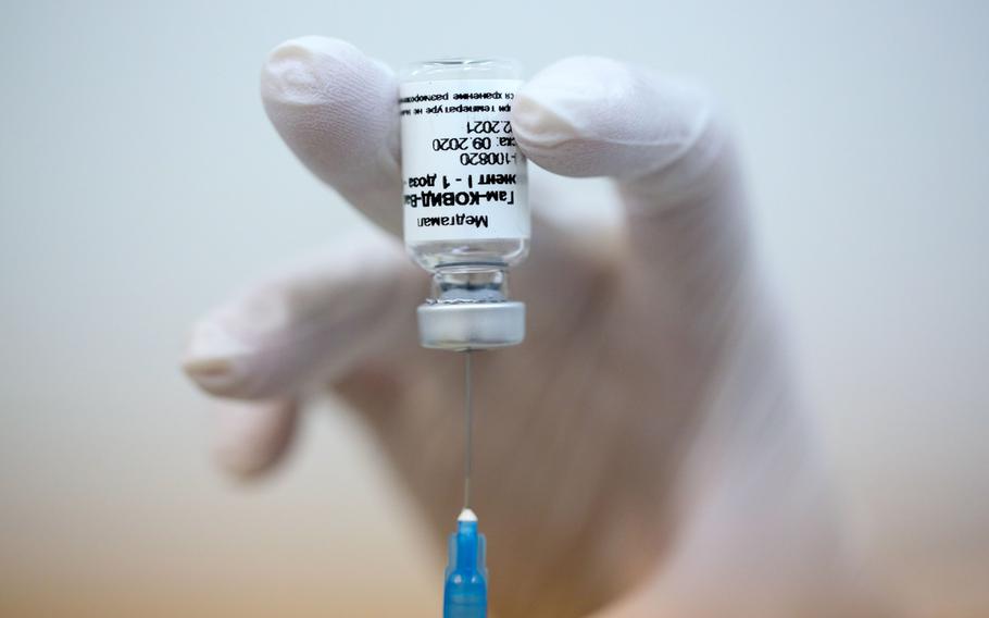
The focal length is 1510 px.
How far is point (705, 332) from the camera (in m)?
0.235
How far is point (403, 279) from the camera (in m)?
0.241
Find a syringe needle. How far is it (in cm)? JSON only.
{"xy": [468, 429], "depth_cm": 19.2}
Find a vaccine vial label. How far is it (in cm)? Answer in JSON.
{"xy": [462, 162], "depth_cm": 17.8}
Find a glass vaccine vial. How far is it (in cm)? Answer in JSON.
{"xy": [464, 199], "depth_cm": 17.8}
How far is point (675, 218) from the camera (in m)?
0.222
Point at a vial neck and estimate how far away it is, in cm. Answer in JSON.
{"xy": [470, 284], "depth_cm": 18.6}
